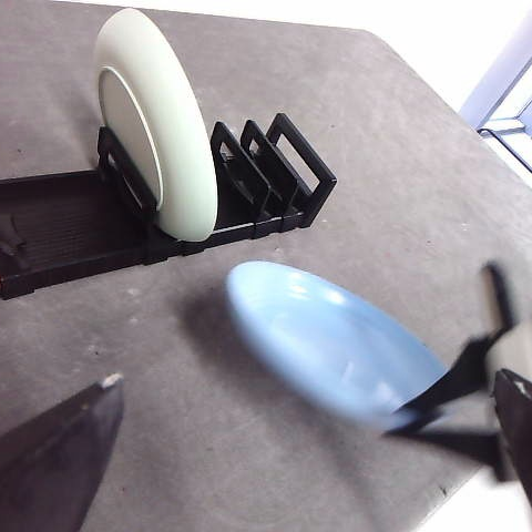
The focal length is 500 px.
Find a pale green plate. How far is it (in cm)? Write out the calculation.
Position in the image: (156, 122)
Edges: (106, 22), (211, 232)
Span in the image = √((211 − 106)² + (232 − 22)²) = 235 px
True span ≈ 18.3 cm
Distance from the camera = focal length × true span / span in the image = 500 × 18.3 / 235 = 38.9 cm
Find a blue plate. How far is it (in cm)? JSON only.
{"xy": [323, 339], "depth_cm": 44.2}
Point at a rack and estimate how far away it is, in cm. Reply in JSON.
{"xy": [59, 223], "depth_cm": 47.2}
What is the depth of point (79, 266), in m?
0.439
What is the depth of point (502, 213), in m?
0.863
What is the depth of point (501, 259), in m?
0.770
